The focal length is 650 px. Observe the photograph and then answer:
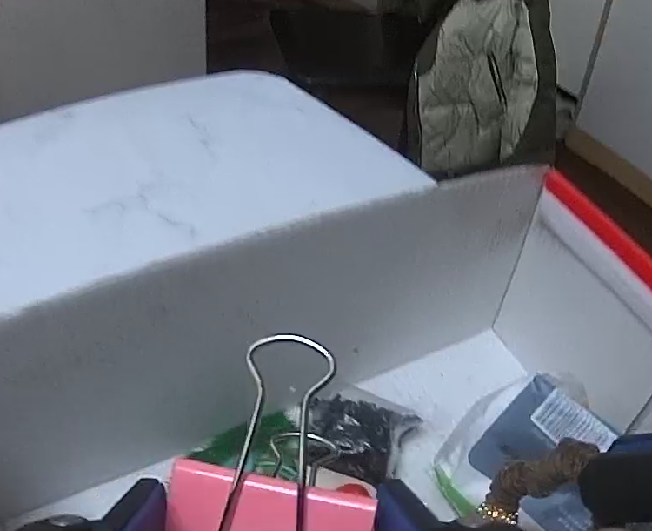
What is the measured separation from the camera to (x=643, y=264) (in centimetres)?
24.9

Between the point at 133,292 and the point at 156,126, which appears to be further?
the point at 156,126

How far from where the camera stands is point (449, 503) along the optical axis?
265mm

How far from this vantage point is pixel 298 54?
1346 mm

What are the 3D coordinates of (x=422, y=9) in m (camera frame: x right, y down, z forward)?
(0.236, -0.613, 1.455)

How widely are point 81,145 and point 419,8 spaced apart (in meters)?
1.214

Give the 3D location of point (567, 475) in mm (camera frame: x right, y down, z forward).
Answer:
(70, 58, 170)

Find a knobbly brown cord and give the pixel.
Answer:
(545,475)

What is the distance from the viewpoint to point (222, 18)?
101.44 inches

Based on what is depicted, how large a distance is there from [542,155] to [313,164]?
0.961 meters

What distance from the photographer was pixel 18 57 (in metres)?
1.060

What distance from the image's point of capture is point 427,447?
29.1cm

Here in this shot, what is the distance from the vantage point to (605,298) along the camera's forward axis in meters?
0.277

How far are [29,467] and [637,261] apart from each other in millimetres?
262

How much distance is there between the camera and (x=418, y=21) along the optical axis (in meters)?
1.482

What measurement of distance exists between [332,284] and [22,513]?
165 mm

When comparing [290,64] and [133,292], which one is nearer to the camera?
[133,292]
